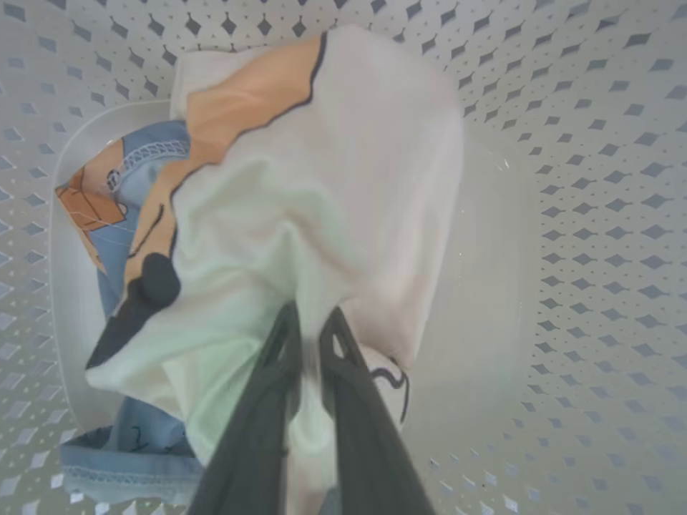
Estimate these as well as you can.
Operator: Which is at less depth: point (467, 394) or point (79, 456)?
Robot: Point (79, 456).
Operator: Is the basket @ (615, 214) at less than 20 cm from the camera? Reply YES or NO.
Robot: YES.
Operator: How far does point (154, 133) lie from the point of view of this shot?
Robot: 13.0 cm.
